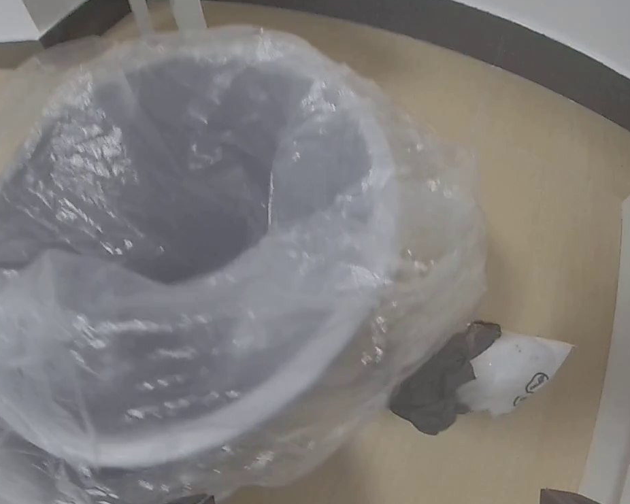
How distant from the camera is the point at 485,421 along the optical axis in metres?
0.310

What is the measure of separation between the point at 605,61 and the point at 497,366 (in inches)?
22.17

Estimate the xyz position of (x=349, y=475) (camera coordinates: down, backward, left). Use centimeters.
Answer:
(21.5, -29.8, -2.8)

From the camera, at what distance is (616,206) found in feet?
1.393

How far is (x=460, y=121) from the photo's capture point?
504 millimetres

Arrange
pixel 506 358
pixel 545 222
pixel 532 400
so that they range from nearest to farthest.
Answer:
pixel 506 358
pixel 532 400
pixel 545 222

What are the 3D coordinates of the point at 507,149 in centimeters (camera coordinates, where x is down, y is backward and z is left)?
(-16.1, -47.6, -27.7)

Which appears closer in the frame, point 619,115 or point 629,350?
point 629,350

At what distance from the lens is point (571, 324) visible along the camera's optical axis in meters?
0.349

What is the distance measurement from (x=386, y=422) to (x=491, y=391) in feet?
0.369

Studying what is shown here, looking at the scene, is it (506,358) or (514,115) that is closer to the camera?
(506,358)

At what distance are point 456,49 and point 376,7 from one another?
16.4 centimetres

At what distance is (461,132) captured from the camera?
492 mm

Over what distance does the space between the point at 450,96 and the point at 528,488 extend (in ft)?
1.849

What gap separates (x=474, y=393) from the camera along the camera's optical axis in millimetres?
272

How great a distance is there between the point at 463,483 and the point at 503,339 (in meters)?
0.156

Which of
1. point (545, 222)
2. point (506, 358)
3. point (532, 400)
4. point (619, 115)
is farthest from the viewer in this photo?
point (619, 115)

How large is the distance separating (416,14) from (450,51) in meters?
0.091

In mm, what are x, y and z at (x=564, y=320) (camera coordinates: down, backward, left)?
(72, -352, -298)

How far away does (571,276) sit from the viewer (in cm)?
37.8

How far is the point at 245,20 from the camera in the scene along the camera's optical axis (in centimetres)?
66.7

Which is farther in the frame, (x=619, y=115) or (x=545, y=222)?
(x=619, y=115)

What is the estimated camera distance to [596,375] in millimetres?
317
